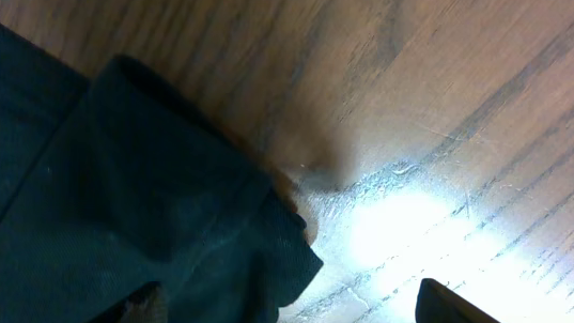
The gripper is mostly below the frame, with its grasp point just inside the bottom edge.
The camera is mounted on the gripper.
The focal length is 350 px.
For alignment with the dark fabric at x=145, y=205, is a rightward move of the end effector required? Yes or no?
No.
